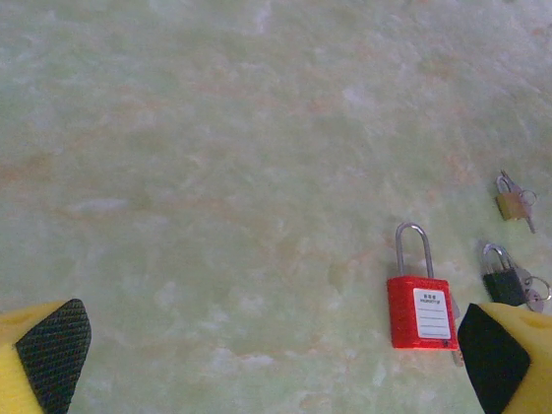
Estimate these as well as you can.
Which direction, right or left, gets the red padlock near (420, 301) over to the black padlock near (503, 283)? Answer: Right
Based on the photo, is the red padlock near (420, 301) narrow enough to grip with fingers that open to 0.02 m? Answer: No
